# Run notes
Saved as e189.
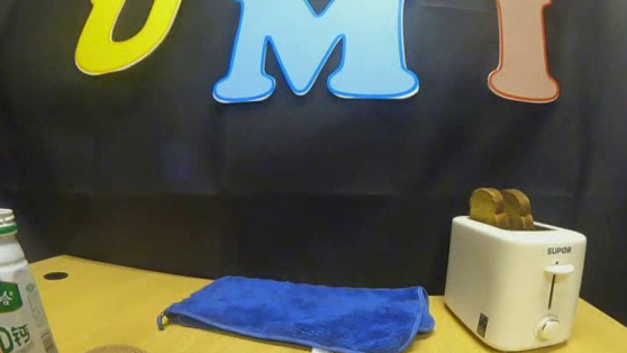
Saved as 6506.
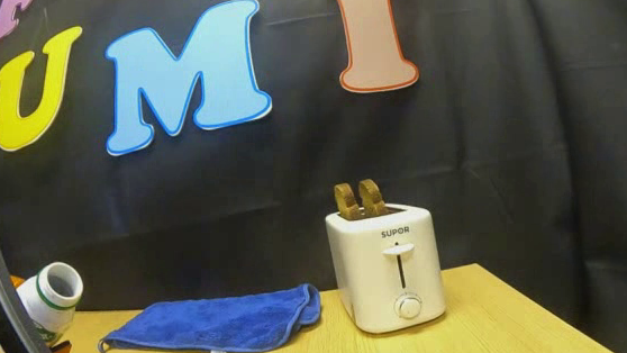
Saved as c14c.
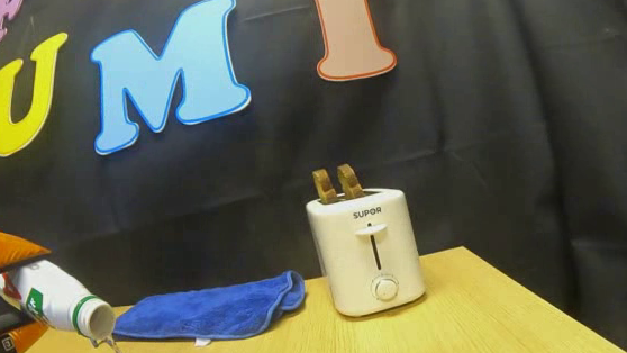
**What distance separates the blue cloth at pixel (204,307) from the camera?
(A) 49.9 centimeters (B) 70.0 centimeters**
(A) 49.9 centimeters

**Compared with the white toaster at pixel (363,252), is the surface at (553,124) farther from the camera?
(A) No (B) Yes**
(B) Yes

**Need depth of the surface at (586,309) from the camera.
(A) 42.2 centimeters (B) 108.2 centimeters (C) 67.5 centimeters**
(A) 42.2 centimeters

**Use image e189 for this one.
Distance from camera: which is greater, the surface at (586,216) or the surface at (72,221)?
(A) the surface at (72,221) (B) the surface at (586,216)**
(A) the surface at (72,221)

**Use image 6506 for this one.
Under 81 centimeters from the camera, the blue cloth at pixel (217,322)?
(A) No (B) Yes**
(B) Yes

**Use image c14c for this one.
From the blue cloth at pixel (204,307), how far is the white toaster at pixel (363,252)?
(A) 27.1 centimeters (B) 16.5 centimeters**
(A) 27.1 centimeters

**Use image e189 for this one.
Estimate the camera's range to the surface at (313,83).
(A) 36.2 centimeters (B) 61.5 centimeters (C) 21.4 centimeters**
(B) 61.5 centimeters

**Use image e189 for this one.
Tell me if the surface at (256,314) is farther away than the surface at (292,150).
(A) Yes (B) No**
(B) No

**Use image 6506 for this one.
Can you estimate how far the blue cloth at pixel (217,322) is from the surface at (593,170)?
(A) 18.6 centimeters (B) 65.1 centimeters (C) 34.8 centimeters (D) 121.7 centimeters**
(B) 65.1 centimeters

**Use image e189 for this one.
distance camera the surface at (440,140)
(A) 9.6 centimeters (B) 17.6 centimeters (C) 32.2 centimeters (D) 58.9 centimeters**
(D) 58.9 centimeters

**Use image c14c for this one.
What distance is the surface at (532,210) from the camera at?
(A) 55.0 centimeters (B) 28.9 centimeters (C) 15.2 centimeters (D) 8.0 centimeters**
(A) 55.0 centimeters

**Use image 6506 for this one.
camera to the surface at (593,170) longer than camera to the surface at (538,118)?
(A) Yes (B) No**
(B) No

